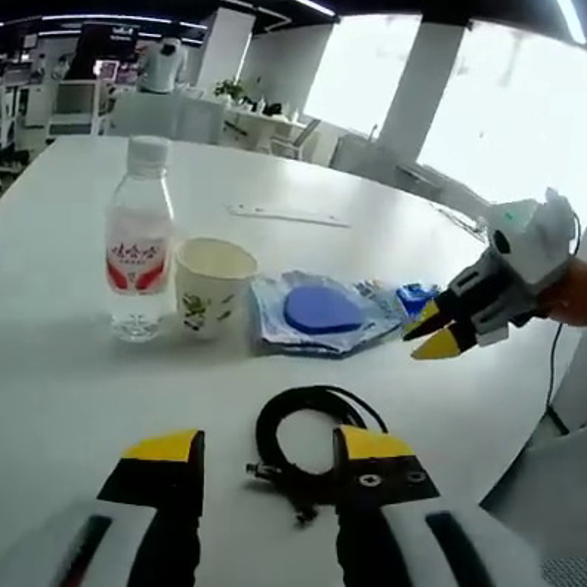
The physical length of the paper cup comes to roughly 9.2 cm.
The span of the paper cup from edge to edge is 6.1 cm.
